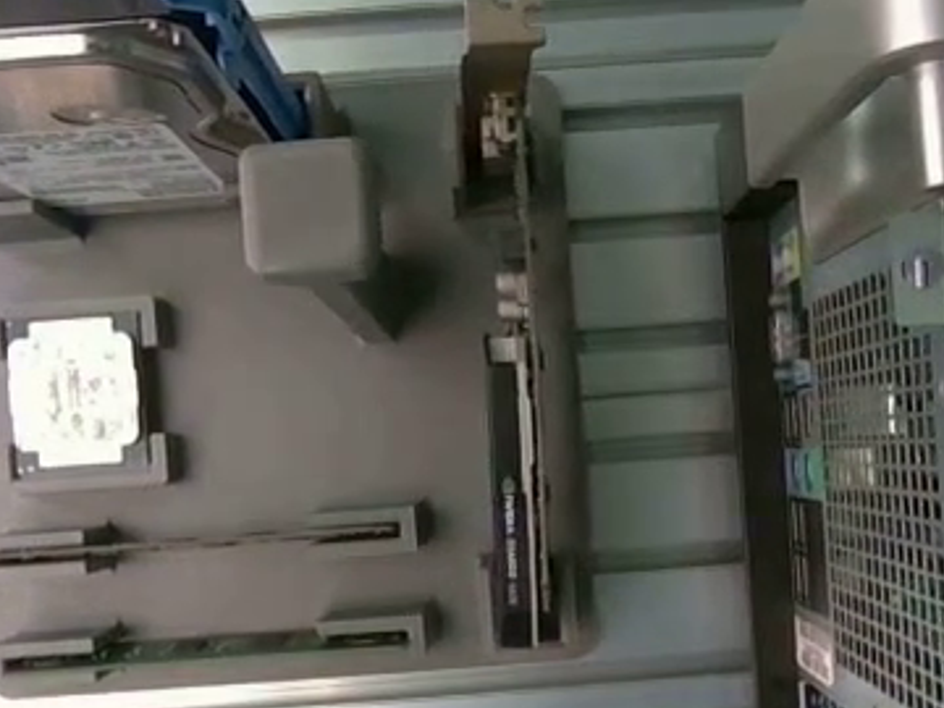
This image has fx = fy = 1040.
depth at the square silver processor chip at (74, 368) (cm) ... 35
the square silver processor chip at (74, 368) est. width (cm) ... 4
